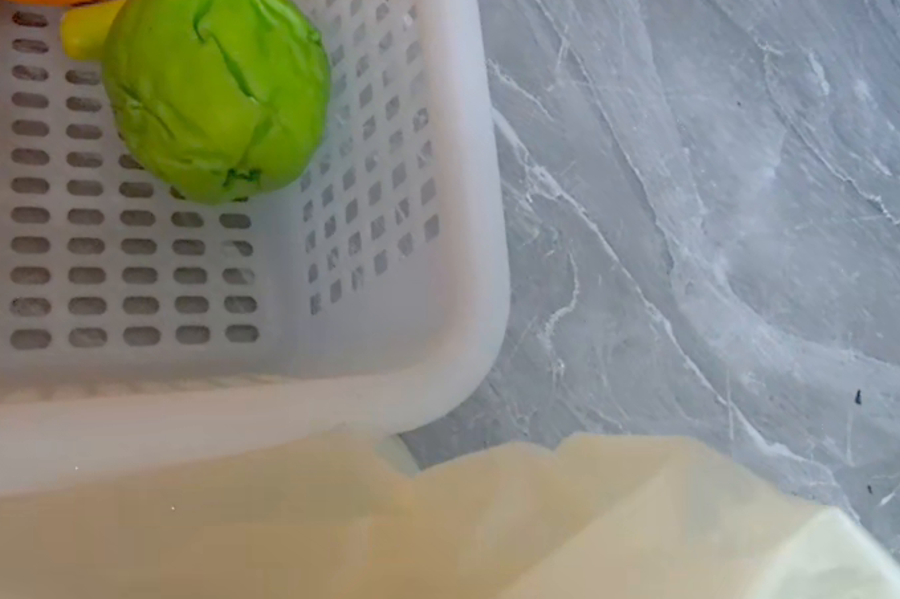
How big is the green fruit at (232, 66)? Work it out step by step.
Physical size ≈ 6.4 cm
Edge pixels: (145, 165), (290, 1)
Size in the image = √((290 - 145)² + (165 - 1)²) = 219 px
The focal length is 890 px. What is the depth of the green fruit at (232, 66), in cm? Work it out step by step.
Depth = focal length · physical size / size in the image = 890 · 6.4 / 219 = 26.0 cm
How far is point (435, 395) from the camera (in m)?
0.223
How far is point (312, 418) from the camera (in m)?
0.210
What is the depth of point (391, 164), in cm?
26.9
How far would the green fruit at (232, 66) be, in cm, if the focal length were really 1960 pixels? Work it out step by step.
Depth = focal length · physical size / size in the image = 1960 · 6.4 / 219 = 57.3 cm
